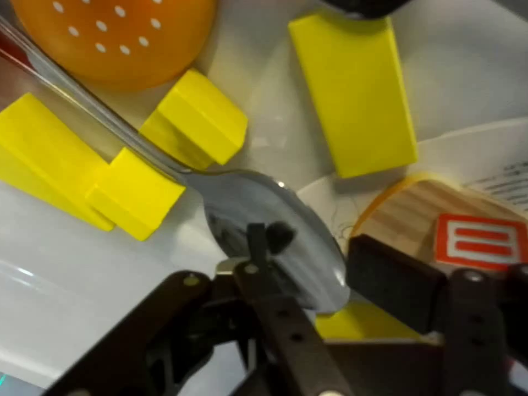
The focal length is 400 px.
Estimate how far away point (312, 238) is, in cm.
16.6
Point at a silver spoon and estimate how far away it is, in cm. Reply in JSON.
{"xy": [247, 198], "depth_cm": 16.3}
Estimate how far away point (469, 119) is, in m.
0.15
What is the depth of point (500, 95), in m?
0.14
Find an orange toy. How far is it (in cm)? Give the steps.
Position in the image: (125, 43)
Endpoints: (39, 45), (202, 45)
Size in the image = 202 - 39 = 163 px
Physical size ≈ 6.0 cm
Depth = focal length * physical size / size in the image = 400 * 6.0 / 163 = 14.7 cm
